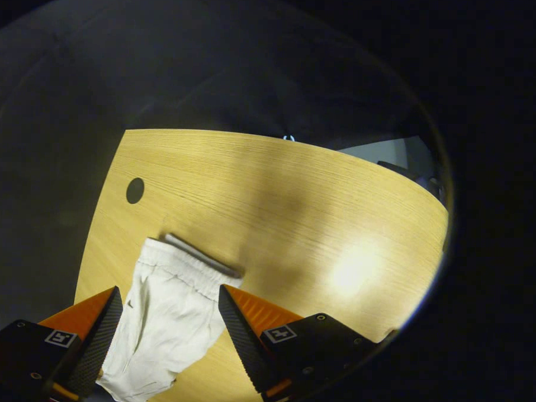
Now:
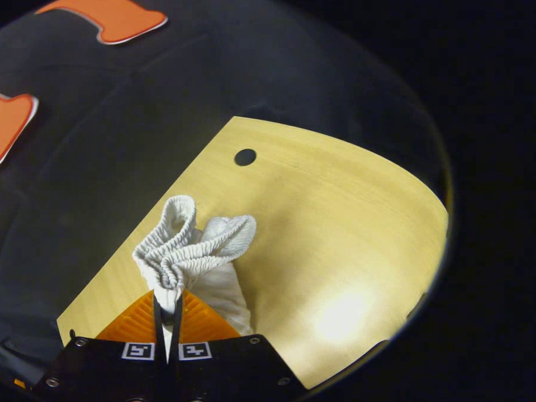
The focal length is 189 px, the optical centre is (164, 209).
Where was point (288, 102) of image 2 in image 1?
[183, 89]
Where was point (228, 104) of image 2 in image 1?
[112, 120]
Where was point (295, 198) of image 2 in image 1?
[199, 234]
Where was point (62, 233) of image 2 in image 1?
[21, 307]
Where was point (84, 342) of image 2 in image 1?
on the gripper
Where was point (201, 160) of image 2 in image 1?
[102, 199]
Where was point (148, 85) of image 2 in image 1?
[10, 149]
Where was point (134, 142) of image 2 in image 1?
[27, 210]
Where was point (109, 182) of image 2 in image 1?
[29, 254]
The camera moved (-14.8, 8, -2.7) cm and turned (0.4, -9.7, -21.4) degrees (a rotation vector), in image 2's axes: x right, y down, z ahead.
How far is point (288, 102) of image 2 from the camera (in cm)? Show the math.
Same point in image 1: (183, 89)
Lens distortion: too large to triangulate
Depth by eye ≈ 41.9 cm
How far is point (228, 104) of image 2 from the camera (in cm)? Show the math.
Same point in image 1: (112, 120)
Lens distortion: too large to triangulate
Depth by eye ≈ 45.2 cm
